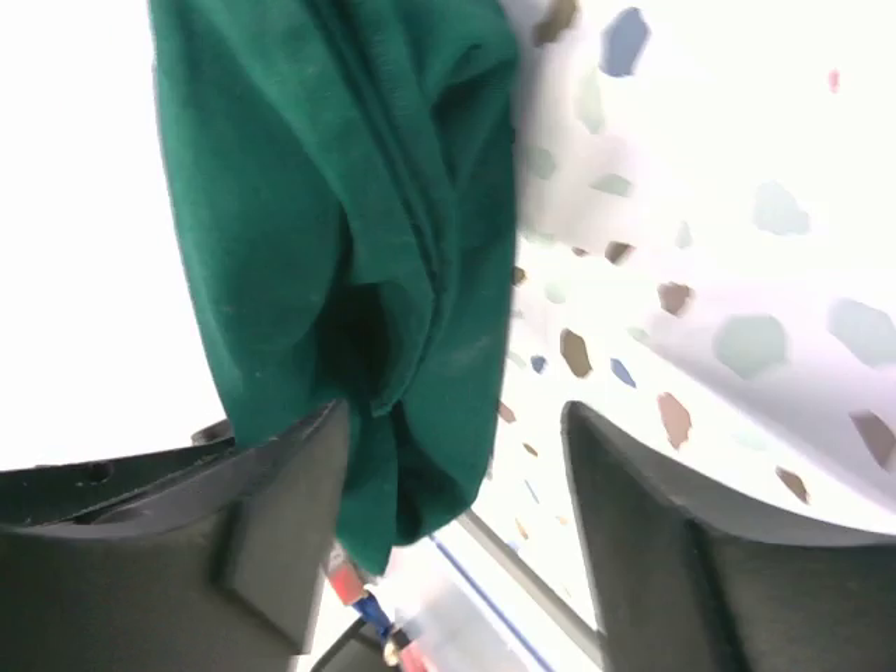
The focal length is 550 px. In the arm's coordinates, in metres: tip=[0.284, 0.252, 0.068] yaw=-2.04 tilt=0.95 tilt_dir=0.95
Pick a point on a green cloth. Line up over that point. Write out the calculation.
Green cloth: pixel (338, 133)
Going straight down, the gripper lands at: (601, 328)
Gap right in the picture ≈ -0.038 m
Gap up in the picture ≈ 0.065 m
Picture right, in the arm's axes = (cos(yaw), sin(yaw)) = (cos(-2.04), sin(-2.04)) = (-0.452, -0.892)
Picture up, in the arm's axes = (-sin(yaw), cos(yaw)) = (0.892, -0.452)
Move = gap right × picture right + gap up × picture up = -0.038 × (-0.452, -0.892) + 0.065 × (0.892, -0.452) = (0.075, 0.005) m
Goal = tip + move = (0.284, 0.252) + (0.075, 0.005) = (0.359, 0.257) m
Length of the move = √(0.075² + 0.005²) = 0.075 m
Lined up to begin with (within 0.02 m)? 0.075 ≥ 0.02, so no
